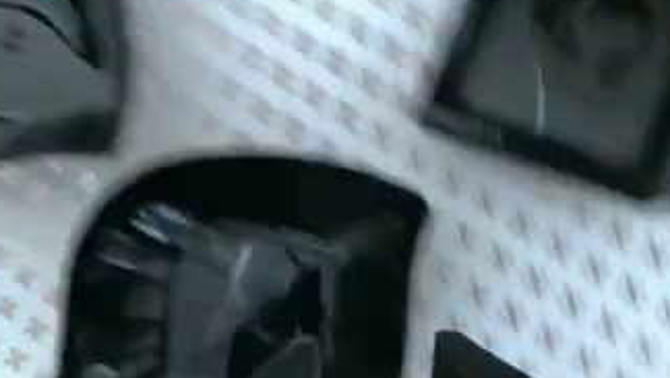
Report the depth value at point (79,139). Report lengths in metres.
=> The depth is 0.191 metres.
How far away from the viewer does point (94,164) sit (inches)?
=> I'd estimate 7.6 inches.
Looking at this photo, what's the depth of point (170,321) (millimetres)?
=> It's 167 millimetres away.
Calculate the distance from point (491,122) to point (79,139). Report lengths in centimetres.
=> 11.4 centimetres
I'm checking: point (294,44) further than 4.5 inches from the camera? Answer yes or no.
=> Yes.
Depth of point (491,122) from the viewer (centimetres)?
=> Approximately 16.3 centimetres.
